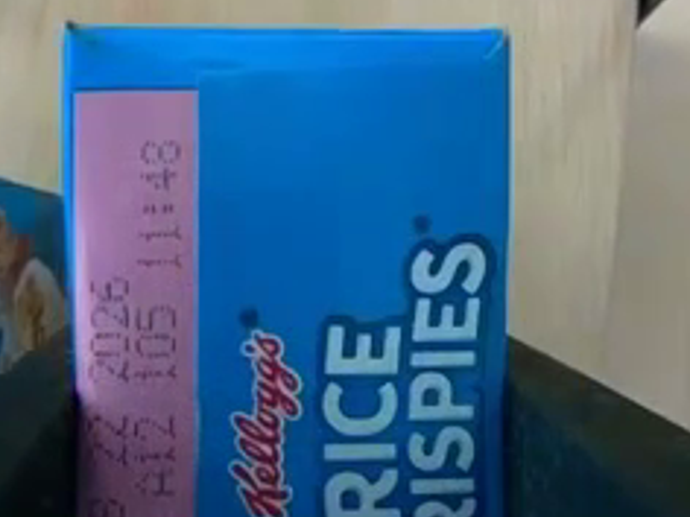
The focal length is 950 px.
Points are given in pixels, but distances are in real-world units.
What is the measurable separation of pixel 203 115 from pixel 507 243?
3.1 cm

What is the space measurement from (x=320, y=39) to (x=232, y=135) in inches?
0.49

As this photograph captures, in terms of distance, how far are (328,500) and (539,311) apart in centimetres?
14.1

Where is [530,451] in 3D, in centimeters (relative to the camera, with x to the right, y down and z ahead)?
(1.6, 1.7, 8.9)

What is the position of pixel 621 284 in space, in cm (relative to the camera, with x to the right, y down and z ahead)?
(7.2, 0.7, 26.6)

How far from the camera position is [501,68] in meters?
0.092

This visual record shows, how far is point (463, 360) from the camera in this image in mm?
90

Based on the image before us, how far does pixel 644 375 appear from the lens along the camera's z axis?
10.43 inches

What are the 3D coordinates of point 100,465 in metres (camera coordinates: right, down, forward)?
(-0.022, 0.019, 0.085)

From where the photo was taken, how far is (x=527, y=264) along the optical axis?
0.728ft

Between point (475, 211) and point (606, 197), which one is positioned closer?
point (475, 211)

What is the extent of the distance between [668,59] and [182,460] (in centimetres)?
21.9

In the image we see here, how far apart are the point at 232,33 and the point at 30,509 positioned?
0.152 ft

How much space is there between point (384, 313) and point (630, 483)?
25 millimetres

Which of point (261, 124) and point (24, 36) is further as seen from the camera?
point (24, 36)

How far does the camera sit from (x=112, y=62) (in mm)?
87

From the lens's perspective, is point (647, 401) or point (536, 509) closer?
point (536, 509)

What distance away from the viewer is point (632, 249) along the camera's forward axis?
26.6 cm

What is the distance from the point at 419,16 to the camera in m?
0.224

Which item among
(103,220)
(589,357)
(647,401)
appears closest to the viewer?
(103,220)

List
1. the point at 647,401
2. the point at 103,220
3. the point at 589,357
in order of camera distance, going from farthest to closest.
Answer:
1. the point at 647,401
2. the point at 589,357
3. the point at 103,220

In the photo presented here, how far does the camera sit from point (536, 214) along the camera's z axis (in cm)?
22.2

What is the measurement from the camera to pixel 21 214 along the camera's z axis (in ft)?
0.628
